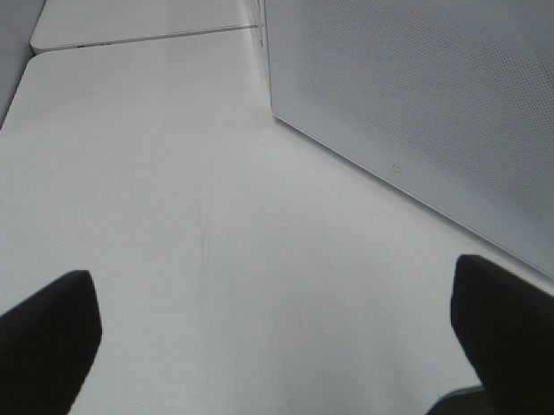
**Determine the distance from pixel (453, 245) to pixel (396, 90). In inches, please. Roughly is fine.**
6

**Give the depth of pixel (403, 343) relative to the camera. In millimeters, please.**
365

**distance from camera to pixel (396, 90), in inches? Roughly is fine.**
14

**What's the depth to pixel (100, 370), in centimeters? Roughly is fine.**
37

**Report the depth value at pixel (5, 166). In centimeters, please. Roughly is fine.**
52

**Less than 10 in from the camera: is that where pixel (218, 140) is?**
no

